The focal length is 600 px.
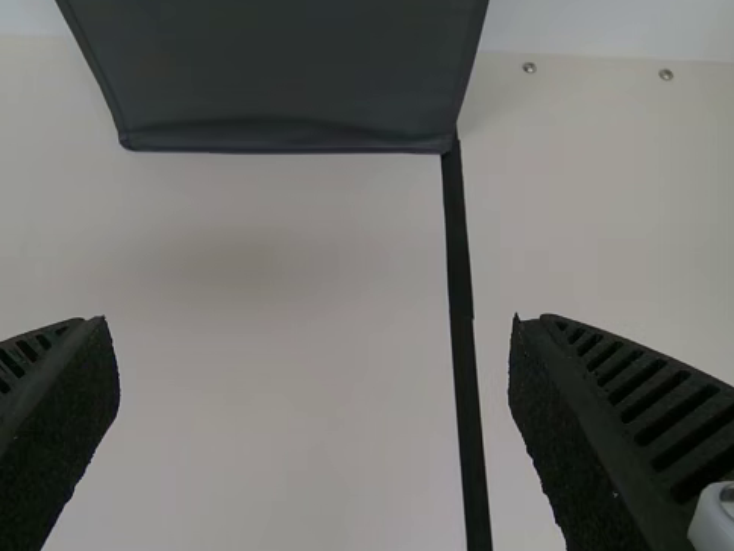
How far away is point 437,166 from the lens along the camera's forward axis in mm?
540

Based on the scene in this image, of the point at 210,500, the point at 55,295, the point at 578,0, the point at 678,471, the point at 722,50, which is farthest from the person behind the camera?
the point at 722,50

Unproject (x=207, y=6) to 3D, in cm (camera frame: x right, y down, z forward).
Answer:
(-10.5, -17.5, 39.1)

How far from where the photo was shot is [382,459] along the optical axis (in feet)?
1.379

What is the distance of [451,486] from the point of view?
0.415 m

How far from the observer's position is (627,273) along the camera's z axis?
1.652 feet

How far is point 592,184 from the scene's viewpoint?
54.3 cm

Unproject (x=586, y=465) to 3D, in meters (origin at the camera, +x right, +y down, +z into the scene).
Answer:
(0.030, 0.026, 0.082)

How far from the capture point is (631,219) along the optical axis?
529mm

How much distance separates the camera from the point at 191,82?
18.03 inches

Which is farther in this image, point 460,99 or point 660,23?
point 660,23

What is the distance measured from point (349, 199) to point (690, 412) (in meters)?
0.446

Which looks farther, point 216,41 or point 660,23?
point 660,23

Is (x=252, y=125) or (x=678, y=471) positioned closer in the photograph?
(x=678, y=471)

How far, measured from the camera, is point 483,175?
21.21 inches

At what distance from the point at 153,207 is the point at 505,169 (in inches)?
12.22

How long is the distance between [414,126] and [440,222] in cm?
8.5

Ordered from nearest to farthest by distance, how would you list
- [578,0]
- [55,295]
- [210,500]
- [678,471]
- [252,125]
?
[678,471] < [210,500] < [55,295] < [252,125] < [578,0]

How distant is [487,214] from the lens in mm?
520

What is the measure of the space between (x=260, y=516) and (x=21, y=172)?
0.357m

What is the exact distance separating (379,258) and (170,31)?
228 mm

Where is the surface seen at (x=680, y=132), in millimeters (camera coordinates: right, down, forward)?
(301, -137, 578)

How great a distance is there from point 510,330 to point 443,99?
0.638ft
